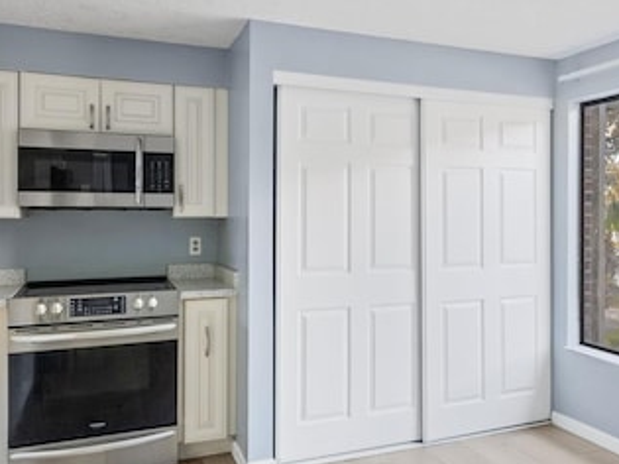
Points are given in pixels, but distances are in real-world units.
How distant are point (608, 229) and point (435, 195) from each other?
1.13 m

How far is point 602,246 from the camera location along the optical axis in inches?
142

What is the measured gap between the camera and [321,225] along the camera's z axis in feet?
10.8

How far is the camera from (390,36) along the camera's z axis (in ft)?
10.9

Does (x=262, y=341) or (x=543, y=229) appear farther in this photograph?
(x=543, y=229)

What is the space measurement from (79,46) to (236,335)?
1871mm

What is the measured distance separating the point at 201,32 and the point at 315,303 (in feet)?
5.43

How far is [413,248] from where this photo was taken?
3.49 metres

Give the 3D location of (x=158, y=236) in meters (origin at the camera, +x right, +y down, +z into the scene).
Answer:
(-0.95, 0.02, 3.86)

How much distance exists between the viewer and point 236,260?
3.44 metres

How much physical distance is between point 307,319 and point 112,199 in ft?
4.19

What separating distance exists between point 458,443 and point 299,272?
1.44 meters

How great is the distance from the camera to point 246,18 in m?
3.10

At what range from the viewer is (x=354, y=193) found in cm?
335

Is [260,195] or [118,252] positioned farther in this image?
[118,252]

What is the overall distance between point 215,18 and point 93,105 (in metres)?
0.89

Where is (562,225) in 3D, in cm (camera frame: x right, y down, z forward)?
(167, -5, 375)

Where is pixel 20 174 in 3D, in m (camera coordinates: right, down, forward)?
(-1.52, -0.32, 3.28)

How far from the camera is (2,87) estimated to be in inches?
130

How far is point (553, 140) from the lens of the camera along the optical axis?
3.79 meters
